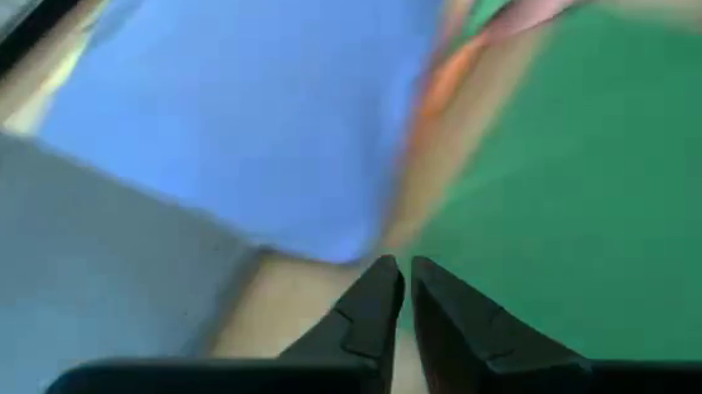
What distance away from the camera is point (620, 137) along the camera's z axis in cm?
20.8

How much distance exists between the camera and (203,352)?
21.9 cm

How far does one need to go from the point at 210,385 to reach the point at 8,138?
1.344 ft

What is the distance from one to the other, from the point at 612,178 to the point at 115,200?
30.1 centimetres

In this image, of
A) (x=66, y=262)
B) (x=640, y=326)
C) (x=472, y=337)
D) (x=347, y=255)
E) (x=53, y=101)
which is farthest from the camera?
(x=53, y=101)

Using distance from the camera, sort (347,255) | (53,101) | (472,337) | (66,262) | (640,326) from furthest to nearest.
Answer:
(53,101) → (66,262) → (347,255) → (640,326) → (472,337)

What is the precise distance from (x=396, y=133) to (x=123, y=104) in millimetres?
217

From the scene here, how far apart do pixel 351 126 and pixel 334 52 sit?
6.4 cm

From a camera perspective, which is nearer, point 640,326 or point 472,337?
point 472,337

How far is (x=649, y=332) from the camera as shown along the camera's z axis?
169 millimetres

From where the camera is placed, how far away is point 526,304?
0.19 metres

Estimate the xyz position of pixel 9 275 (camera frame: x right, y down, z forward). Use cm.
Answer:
(-22.8, 5.3, 27.7)

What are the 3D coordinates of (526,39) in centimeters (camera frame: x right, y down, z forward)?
(10.8, -9.7, 24.9)

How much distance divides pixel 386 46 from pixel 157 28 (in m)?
0.20

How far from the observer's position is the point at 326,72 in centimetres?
27.6

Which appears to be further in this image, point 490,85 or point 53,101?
point 53,101

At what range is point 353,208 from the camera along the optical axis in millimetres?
229

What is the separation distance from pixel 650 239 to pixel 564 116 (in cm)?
7.7

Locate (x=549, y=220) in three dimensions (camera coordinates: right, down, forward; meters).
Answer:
(0.099, 0.012, 0.200)

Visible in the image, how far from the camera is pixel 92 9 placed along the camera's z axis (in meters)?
0.39

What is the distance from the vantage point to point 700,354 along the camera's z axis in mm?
162

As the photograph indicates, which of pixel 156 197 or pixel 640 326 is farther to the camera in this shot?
pixel 156 197

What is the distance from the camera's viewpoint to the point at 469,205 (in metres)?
0.21
